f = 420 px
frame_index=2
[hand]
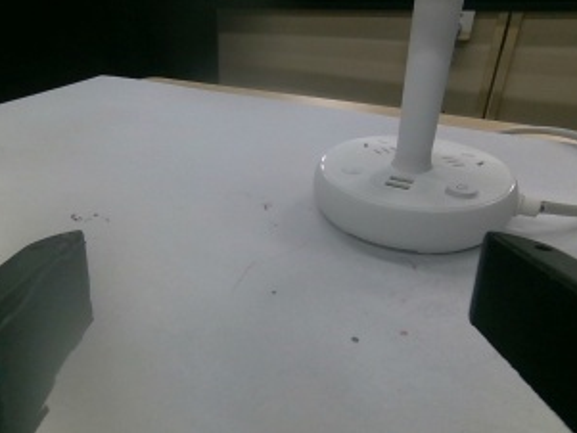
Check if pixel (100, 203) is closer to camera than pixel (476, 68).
yes
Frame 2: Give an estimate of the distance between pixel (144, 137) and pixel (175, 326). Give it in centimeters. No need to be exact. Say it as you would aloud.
twenty-seven centimetres
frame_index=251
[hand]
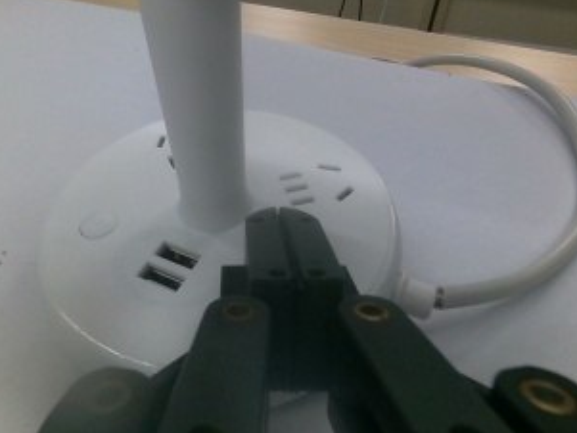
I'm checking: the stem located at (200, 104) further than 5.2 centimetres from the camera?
yes
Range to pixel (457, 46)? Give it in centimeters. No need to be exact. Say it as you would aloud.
thirty-two centimetres
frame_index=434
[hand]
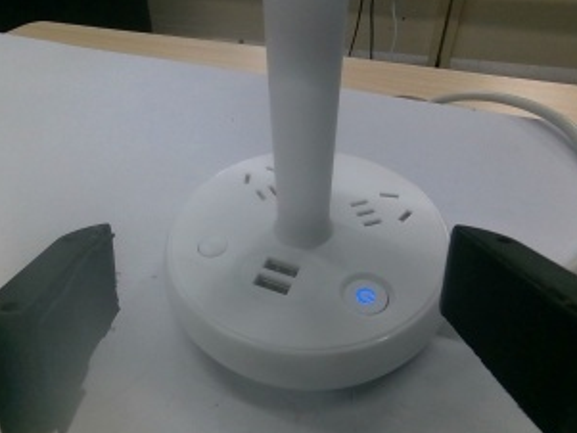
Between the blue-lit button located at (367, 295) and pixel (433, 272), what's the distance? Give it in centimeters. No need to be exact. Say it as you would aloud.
three centimetres
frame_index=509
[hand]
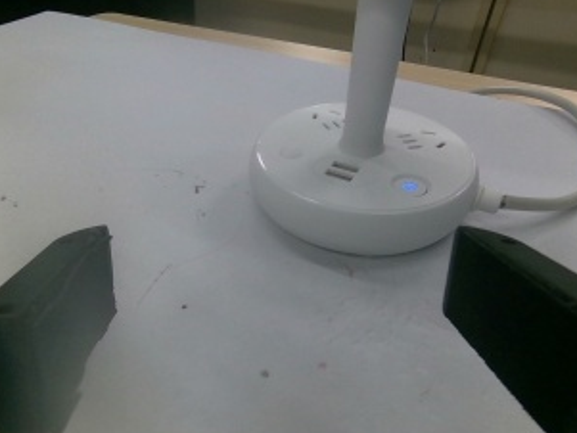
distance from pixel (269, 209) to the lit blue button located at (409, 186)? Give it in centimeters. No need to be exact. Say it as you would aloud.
seven centimetres
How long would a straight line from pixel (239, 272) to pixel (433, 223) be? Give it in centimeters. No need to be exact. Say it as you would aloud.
nine centimetres
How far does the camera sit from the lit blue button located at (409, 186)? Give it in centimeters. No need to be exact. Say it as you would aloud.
twenty centimetres
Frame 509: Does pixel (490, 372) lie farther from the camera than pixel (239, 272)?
no
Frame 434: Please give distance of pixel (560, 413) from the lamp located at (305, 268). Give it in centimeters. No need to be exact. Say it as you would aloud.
nine centimetres
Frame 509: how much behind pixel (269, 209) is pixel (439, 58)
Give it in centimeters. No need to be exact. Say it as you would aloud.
one hundred eighteen centimetres
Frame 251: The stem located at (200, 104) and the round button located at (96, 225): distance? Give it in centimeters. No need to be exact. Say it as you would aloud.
six centimetres
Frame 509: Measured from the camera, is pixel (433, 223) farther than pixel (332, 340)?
yes
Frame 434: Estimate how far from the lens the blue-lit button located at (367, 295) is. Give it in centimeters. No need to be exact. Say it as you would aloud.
fifteen centimetres
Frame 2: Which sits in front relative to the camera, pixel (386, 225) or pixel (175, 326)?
pixel (175, 326)
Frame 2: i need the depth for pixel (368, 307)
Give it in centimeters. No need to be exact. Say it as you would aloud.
twenty centimetres
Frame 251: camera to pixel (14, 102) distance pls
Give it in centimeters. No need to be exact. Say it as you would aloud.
twenty-three centimetres
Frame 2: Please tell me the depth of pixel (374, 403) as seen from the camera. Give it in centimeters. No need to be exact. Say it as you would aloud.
sixteen centimetres
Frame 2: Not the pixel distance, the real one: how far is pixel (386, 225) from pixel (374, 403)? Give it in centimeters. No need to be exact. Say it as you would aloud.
ten centimetres
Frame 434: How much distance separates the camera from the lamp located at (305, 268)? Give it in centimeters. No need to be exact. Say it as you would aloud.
sixteen centimetres
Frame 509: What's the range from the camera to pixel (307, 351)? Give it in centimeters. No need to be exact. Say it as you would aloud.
sixteen centimetres
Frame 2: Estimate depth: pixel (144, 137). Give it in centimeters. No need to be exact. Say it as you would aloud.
forty centimetres
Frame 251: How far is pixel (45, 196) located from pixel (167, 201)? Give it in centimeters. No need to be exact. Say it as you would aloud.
eight centimetres
